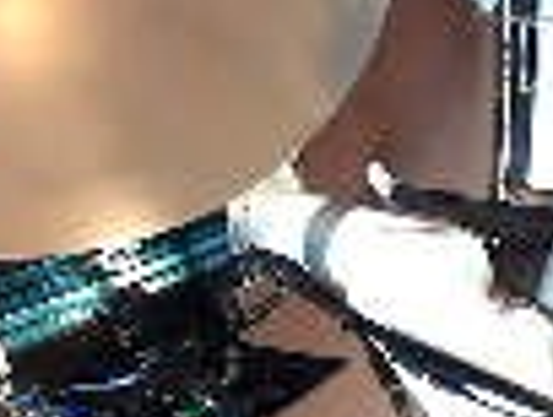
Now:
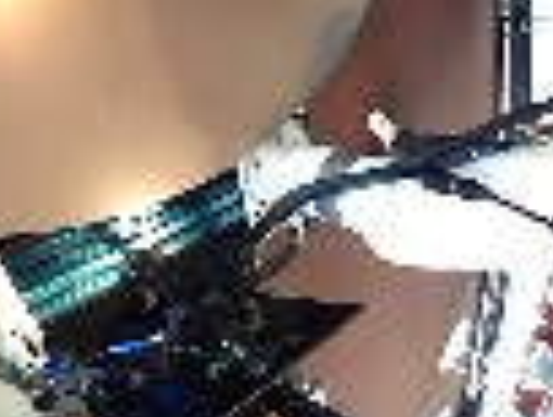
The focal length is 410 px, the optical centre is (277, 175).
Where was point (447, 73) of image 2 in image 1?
[447, 125]
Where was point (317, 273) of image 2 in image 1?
[301, 325]
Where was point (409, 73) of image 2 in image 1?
[408, 121]
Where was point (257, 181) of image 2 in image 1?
[246, 225]
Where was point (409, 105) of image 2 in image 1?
[407, 155]
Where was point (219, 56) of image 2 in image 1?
[215, 94]
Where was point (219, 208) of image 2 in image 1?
[204, 250]
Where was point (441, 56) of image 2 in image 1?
[442, 111]
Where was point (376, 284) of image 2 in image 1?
[363, 341]
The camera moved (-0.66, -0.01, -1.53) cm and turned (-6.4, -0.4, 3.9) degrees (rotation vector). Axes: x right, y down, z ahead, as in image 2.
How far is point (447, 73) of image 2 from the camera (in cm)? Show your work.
Match in image 1: (447, 125)
Lens distortion: too large to triangulate
Estimated depth ≈ 237.4 cm
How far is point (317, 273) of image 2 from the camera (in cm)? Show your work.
Match in image 1: (301, 325)
Lens distortion: small
Corrected for the turn = (301, 325) rotated by (6.4, 0.4, -3.9) degrees = (311, 273)
Disparity in x = 311 − 317 = -6 px, too small to triangulate
Estimated depth ≈ 190.8 cm
